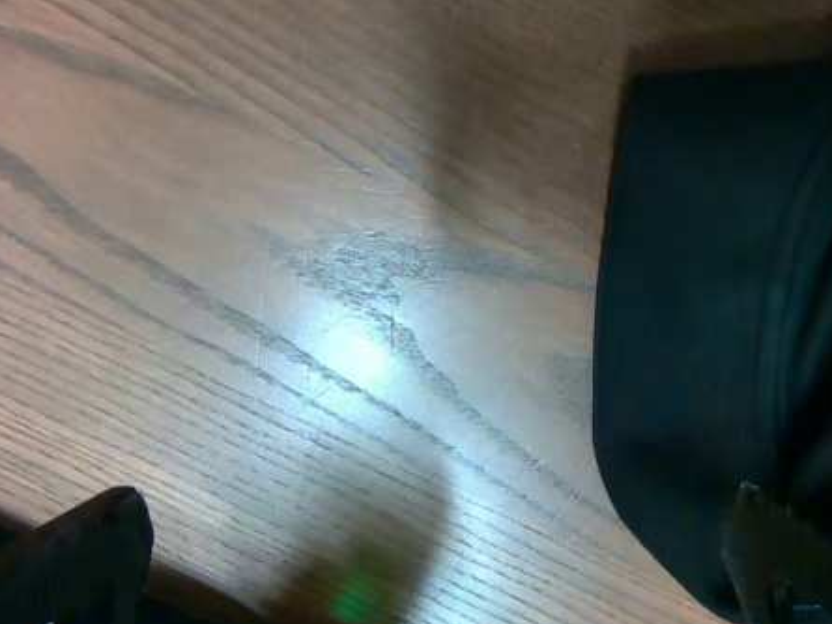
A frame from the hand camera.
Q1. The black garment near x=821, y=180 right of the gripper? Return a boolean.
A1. true

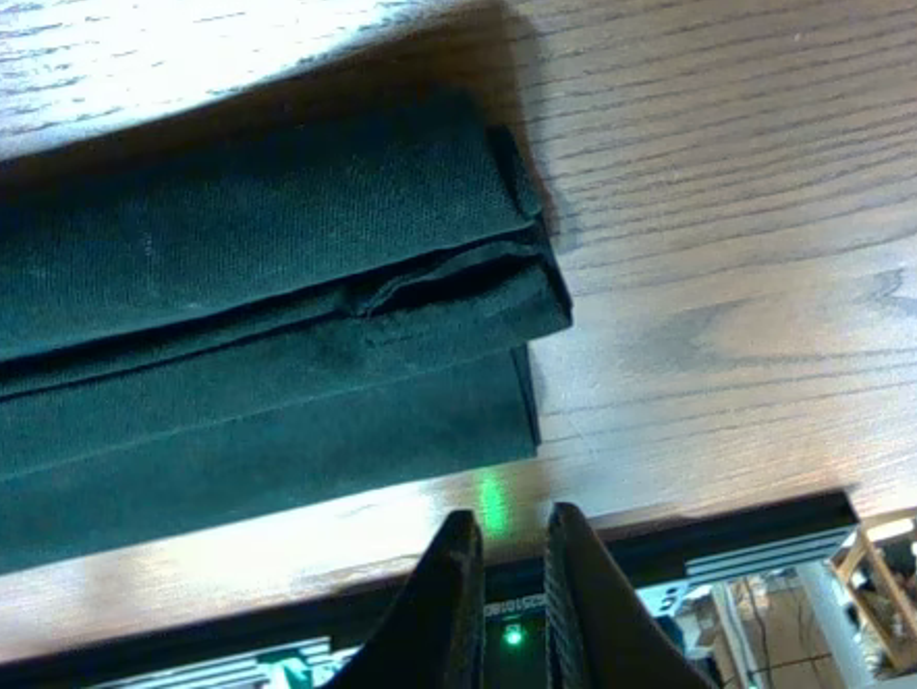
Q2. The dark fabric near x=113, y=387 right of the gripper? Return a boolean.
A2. false

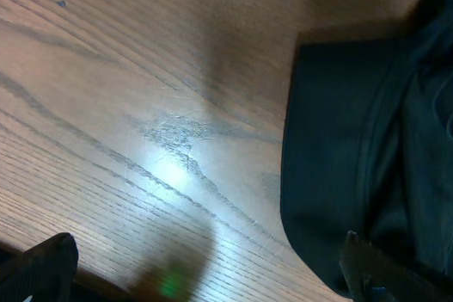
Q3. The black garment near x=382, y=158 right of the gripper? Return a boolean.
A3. true

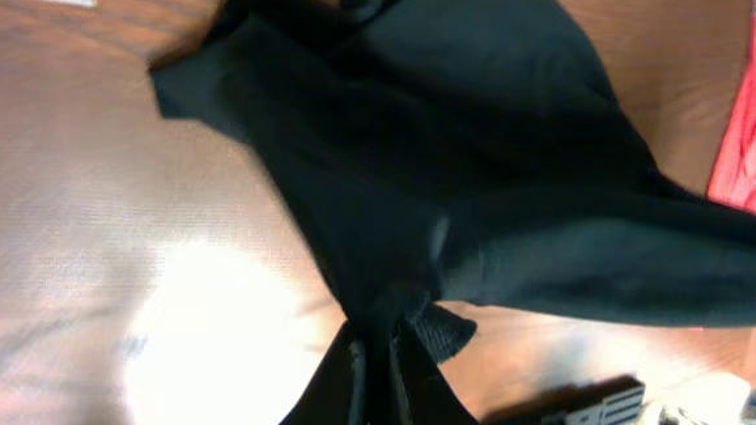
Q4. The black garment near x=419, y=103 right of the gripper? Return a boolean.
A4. true

